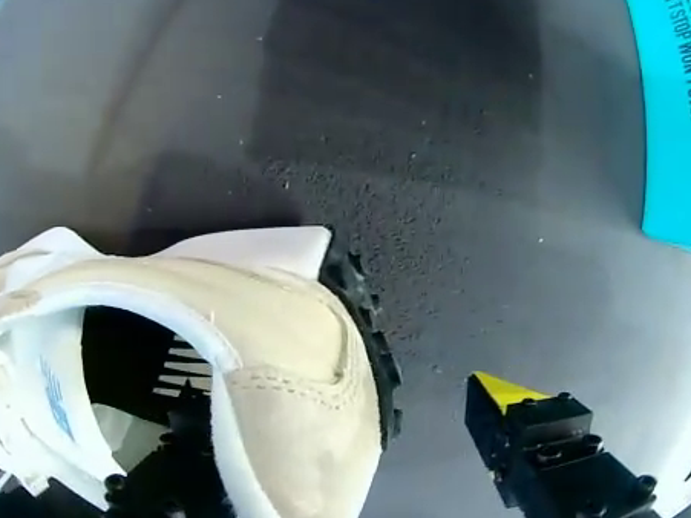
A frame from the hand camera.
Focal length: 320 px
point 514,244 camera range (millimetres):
153
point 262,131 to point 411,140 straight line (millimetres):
70
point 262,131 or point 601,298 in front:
point 262,131
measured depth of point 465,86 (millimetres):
139
